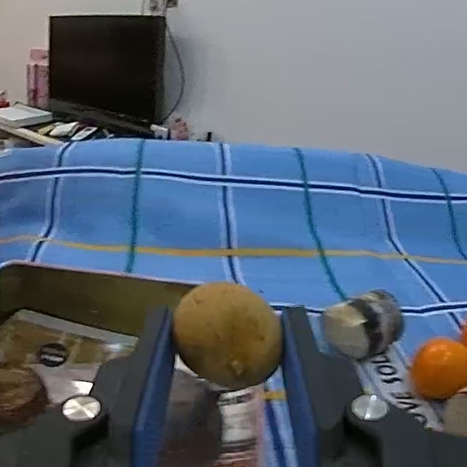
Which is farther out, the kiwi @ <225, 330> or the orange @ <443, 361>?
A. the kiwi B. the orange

B.

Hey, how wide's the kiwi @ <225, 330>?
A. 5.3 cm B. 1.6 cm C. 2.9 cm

C.

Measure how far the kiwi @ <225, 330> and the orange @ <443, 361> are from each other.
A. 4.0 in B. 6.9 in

B.

